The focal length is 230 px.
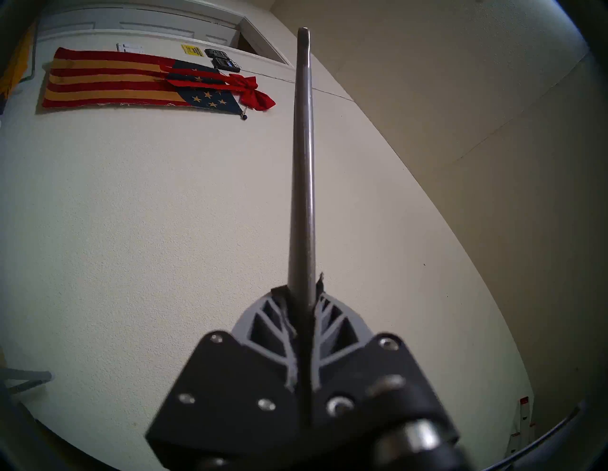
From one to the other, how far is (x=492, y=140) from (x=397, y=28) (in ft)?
3.767

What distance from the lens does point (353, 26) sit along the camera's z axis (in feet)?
5.873

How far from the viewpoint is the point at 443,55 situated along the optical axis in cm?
141.4

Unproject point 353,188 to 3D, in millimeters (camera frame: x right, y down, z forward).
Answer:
(264, -215, 1155)

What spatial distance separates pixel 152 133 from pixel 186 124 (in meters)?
0.132

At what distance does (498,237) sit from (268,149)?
66.64 inches

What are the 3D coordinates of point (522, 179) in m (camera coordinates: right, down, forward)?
(1.478, -0.343, 1.291)

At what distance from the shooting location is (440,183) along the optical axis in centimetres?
169.1

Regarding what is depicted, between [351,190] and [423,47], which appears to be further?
[423,47]

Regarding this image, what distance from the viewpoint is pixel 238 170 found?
0.774 meters

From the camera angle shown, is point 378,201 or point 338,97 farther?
point 338,97

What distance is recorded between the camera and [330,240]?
857mm

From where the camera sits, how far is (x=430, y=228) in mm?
1495

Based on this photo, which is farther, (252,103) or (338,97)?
(338,97)

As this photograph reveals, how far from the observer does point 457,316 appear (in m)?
1.119

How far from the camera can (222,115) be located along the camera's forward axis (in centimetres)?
87.4

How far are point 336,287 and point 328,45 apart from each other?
7.663ft
